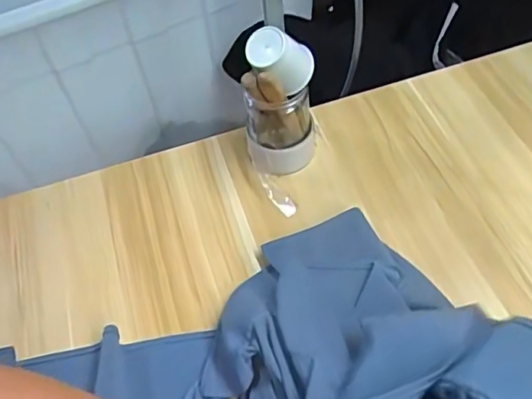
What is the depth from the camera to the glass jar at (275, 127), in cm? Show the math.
Opposite edges: (289, 97), (289, 174)
Physical span parallel to the image plane ≈ 9.4 cm
Apparent span = 174 - 97 = 77 px
Focal length ≈ 560 px
Distance from the camera = focal length * physical span / apparent span = 560 * 9.4 / 77 = 68.4 cm
